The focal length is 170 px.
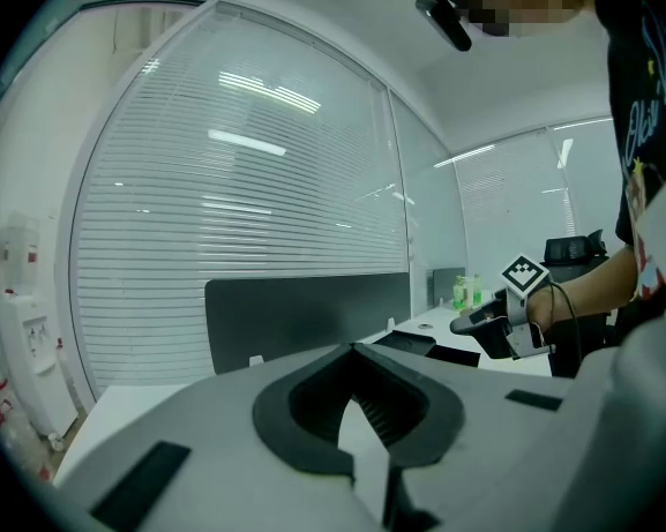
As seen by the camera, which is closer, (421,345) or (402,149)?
(421,345)

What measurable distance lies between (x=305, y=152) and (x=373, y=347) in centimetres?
64.4

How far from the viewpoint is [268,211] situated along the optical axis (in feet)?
1.553

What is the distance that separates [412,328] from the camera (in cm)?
70.6

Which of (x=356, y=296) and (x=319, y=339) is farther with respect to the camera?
(x=356, y=296)

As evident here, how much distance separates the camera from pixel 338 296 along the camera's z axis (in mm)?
559

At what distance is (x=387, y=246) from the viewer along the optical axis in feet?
2.530

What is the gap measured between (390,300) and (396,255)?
23.0 centimetres

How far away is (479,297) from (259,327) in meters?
1.263

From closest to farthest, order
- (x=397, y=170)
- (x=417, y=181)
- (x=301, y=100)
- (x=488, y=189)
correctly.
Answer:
(x=301, y=100) → (x=397, y=170) → (x=417, y=181) → (x=488, y=189)

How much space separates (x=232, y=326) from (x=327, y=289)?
0.281 meters

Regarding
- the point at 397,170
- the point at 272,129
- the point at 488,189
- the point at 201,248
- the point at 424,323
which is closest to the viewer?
the point at 201,248

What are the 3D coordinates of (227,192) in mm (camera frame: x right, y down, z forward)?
(-282, -193, 408)

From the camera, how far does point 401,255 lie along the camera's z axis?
830 mm

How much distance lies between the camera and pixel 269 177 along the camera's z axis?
0.475 metres

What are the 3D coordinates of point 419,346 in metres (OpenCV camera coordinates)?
(0.219, 0.211, 0.395)

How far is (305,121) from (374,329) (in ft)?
2.798

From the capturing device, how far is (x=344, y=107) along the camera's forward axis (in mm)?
662

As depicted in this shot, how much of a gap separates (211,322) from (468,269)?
2168 millimetres

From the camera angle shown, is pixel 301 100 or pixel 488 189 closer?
pixel 301 100

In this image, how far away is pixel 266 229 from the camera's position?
18.49 inches

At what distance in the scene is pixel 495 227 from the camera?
1.351 m

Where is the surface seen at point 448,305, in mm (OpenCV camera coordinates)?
(773, 273, 1018)
